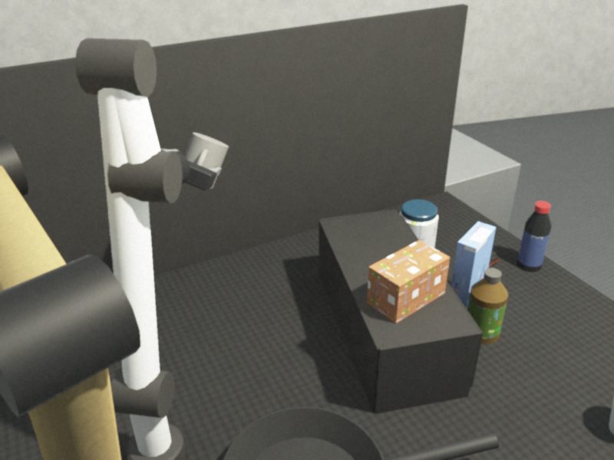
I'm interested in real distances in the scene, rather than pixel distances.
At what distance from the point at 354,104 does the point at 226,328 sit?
1.962ft

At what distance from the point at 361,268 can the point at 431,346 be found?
8.61 inches

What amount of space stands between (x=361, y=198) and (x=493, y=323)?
0.546 meters

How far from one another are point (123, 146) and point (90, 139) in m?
0.480

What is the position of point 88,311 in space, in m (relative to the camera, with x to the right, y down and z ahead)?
(-0.153, 0.057, 0.413)

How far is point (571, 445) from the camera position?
36.64 inches

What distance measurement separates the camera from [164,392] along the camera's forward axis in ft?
2.724

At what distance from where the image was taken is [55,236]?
1194 millimetres

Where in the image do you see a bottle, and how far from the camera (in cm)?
(488,304), 107.5 cm

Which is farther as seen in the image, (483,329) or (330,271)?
(330,271)

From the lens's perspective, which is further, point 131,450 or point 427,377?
point 427,377

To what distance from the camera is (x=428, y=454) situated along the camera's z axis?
85.5 centimetres

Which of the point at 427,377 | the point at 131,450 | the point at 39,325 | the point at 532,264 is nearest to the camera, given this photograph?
the point at 39,325

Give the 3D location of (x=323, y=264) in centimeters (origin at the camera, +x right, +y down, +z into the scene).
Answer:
(3.5, 7.2, 125.1)

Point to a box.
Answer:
[407, 280]

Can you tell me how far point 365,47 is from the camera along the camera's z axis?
1.322 metres

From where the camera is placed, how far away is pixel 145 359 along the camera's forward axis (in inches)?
31.55

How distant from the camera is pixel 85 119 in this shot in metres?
1.111

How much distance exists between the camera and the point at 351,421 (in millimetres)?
920
